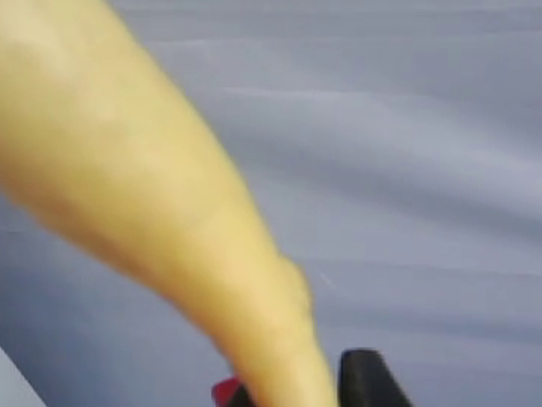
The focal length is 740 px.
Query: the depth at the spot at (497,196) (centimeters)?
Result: I'd estimate 66.0 centimeters.
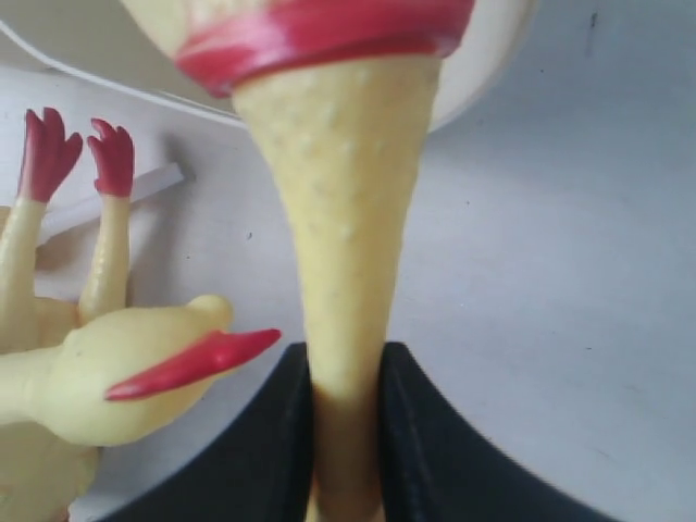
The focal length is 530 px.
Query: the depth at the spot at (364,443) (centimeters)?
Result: I'd estimate 10.3 centimeters.
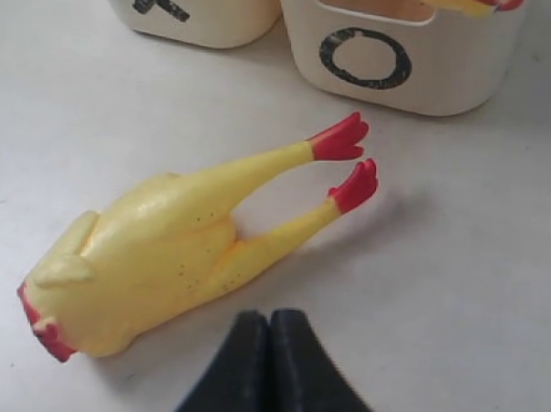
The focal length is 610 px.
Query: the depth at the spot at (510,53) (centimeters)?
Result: I'd estimate 41.1 centimeters.
